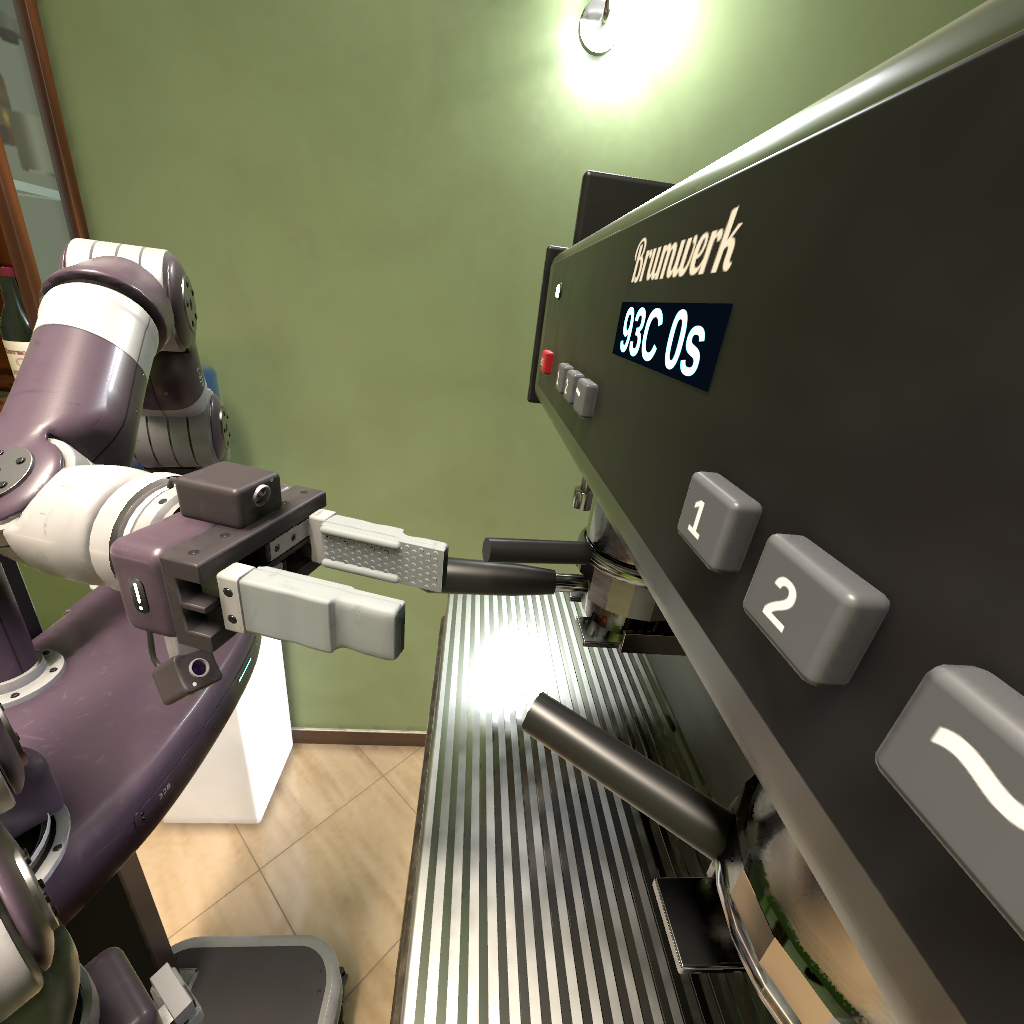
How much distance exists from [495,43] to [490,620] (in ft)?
4.066

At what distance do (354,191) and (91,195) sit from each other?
1.983 ft

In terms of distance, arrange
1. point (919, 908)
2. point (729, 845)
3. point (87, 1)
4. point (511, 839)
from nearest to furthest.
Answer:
point (919, 908) → point (729, 845) → point (511, 839) → point (87, 1)

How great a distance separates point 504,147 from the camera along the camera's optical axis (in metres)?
1.080

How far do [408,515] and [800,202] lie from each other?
142.1cm

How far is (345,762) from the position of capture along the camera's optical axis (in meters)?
1.785

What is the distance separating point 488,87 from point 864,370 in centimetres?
133.9

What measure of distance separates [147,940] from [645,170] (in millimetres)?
1922

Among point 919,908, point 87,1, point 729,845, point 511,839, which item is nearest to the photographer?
point 919,908

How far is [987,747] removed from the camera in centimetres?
4.8

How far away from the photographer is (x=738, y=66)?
104.4 cm

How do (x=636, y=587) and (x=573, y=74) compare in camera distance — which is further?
(x=573, y=74)

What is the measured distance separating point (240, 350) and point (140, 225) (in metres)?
0.328

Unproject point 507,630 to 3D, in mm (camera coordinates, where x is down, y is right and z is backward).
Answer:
(135, -5, -525)

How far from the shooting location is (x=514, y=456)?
4.588 ft

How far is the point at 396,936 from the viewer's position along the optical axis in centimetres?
132.3

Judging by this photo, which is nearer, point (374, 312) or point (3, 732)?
point (3, 732)

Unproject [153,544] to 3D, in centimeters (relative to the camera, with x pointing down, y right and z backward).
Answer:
(1.4, -16.0, -20.5)

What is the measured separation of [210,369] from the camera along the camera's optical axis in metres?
1.110

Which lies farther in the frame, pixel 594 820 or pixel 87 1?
pixel 87 1

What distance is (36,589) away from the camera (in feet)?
4.884

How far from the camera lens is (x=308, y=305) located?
1193 millimetres

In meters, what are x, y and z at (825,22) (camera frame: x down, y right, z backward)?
(-1.087, 0.696, -1.021)
